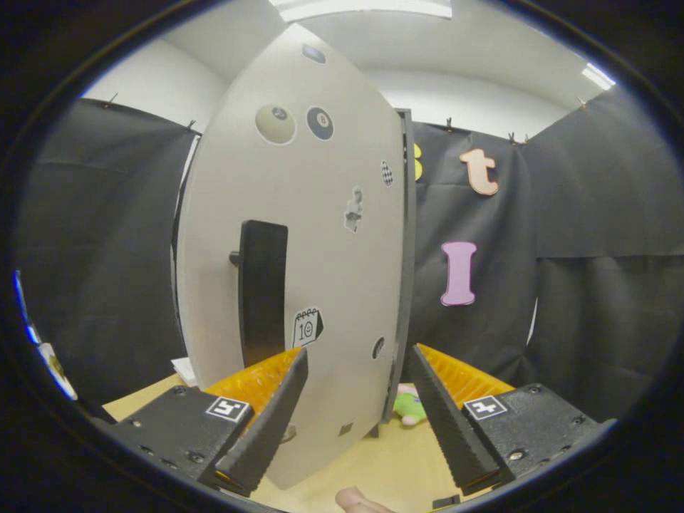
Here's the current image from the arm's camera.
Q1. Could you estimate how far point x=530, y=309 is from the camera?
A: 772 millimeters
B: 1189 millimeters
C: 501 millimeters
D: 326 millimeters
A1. A

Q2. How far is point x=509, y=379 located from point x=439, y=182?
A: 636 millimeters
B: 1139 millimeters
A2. B

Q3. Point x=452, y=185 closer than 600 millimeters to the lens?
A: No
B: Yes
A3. A

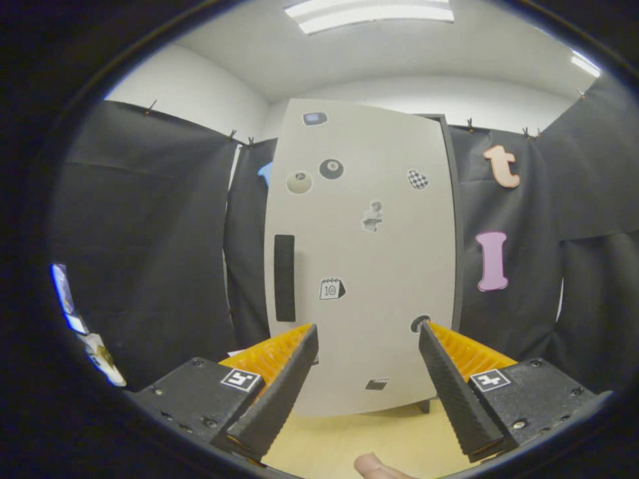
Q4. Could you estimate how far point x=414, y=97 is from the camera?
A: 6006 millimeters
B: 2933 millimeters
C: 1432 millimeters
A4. C

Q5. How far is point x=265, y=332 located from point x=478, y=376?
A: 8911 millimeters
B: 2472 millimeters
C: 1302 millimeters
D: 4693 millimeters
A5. C

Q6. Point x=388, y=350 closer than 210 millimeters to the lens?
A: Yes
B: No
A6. B

